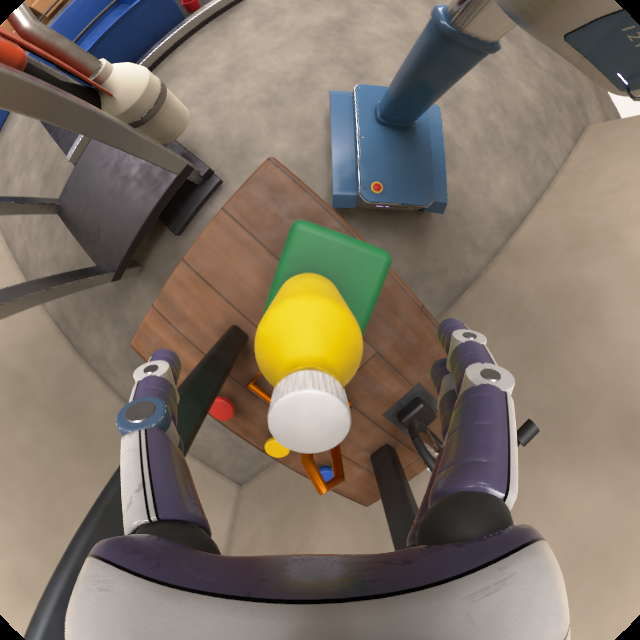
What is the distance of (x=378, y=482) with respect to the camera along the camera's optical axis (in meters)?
0.486

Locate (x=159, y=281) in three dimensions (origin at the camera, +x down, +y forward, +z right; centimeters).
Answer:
(-20.9, 123.3, -87.3)

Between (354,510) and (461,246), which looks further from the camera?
(461,246)

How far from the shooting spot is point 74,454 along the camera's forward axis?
860 millimetres

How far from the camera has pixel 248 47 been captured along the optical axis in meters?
0.862

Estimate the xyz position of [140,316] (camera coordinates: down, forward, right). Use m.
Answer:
(-0.020, 1.281, -1.046)

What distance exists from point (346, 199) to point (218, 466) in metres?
1.892

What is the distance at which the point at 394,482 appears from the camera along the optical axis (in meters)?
0.455

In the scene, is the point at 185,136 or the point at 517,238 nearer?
the point at 185,136

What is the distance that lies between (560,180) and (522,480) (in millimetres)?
1828

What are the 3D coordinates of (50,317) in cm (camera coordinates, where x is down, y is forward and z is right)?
(-1.9, 123.8, -204.9)

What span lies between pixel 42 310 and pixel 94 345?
645 mm

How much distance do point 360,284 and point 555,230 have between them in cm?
140.8

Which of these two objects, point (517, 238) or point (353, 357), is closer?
point (353, 357)

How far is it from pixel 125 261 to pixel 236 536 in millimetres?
1693

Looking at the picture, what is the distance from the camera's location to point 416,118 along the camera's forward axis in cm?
73.8

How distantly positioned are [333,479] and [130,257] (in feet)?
3.997

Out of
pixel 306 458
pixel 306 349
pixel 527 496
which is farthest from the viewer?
pixel 527 496

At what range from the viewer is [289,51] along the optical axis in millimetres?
891

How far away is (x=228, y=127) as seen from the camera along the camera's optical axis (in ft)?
3.362

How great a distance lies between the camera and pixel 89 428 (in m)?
1.063

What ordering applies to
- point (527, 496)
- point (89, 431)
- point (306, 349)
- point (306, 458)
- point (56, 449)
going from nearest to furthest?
point (306, 349) → point (306, 458) → point (527, 496) → point (56, 449) → point (89, 431)

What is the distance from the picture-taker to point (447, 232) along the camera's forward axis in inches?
48.29
